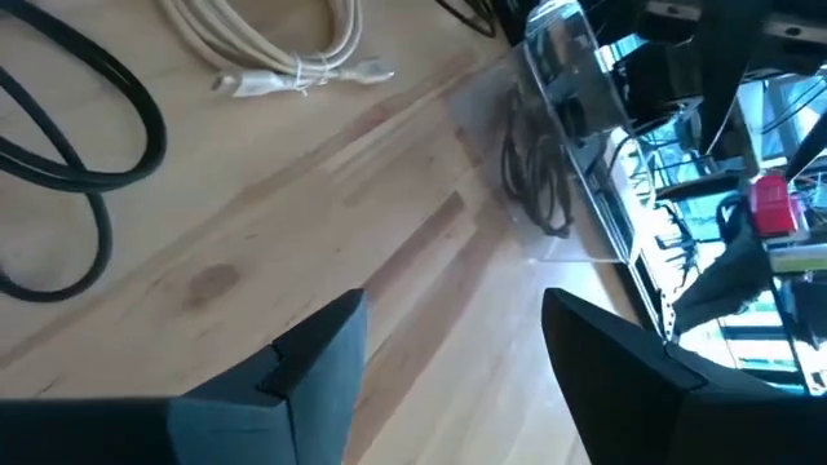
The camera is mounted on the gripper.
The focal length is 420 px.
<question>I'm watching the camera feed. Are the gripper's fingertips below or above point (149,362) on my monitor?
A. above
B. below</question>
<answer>A</answer>
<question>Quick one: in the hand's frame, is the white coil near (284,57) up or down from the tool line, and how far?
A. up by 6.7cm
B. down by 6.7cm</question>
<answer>A</answer>
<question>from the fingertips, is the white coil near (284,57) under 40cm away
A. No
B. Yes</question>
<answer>B</answer>
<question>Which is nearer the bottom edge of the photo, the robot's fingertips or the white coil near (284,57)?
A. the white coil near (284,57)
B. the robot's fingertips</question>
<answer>B</answer>
